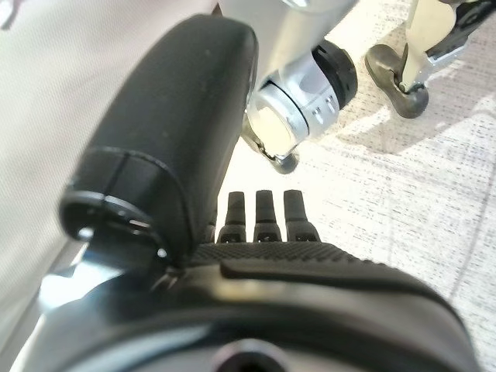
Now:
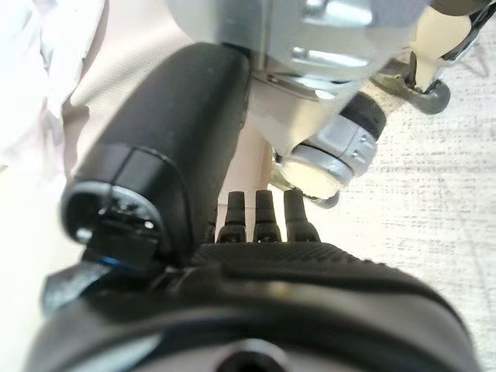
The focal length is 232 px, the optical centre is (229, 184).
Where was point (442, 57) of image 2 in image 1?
[426, 52]
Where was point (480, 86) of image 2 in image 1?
[456, 107]
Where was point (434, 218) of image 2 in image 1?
[368, 209]
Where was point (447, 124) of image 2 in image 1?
[414, 131]
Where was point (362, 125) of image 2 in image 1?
[333, 85]
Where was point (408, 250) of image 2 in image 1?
[336, 229]
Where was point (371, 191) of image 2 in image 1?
[326, 169]
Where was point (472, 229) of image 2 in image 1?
[396, 228]
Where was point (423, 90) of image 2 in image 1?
[406, 89]
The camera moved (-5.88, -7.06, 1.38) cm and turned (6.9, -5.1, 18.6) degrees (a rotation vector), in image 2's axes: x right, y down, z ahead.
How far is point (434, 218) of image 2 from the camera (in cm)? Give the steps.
Same point in image 1: (368, 209)
Lens distortion: small
Corrected for the turn = (368, 209) rotated by (-6.9, 5.1, -18.6) degrees = (404, 187)
Shift in y = 187 − 218 = -31 px
Pixels from centre = 187 − 184 = 3 px
Depth = (focal length × move down − pixels from centre × move ahead) ÷ shift = (232 × (-7.06) − 3 × 1.38) ÷ (-31) = (-1637.92 − 4.14) ÷ (-31) = -1642.06 ÷ (-31) = 53.0 cm
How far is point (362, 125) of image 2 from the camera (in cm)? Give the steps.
Same point in image 1: (333, 85)
Lens distortion: small
Corrected for the turn = (333, 85) rotated by (-6.9, 5.1, -18.6) degrees = (320, 83)
Shift in x = 320 − 362 = -42 px
Pixels from centre = 320 − 229 = 91 px
Depth = (focal length × move right − pixels from centre × move ahead) ÷ shift = (232 × (-5.88) − 91 × 1.38) ÷ (-42) = (-1364.16 − 125.58) ÷ (-42) = -1489.74 ÷ (-42) = 35.5 cm
